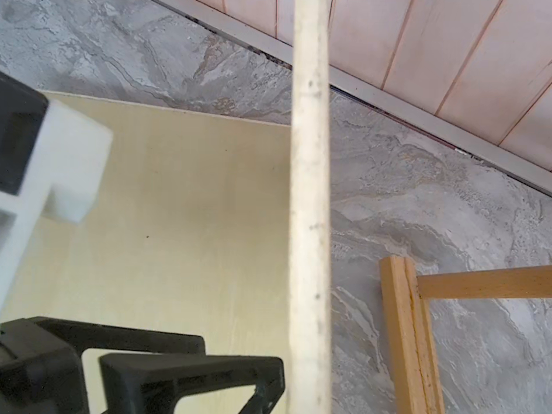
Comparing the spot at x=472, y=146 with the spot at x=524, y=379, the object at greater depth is the spot at x=472, y=146.
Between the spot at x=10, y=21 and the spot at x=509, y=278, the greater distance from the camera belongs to the spot at x=10, y=21.
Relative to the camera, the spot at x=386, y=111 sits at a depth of 442 millimeters.
